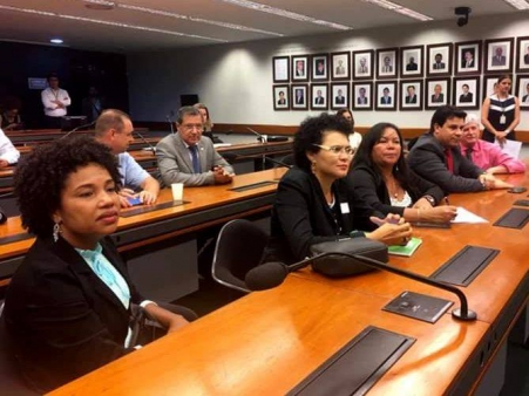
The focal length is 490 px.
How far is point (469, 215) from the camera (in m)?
2.391
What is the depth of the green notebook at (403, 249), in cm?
188.4
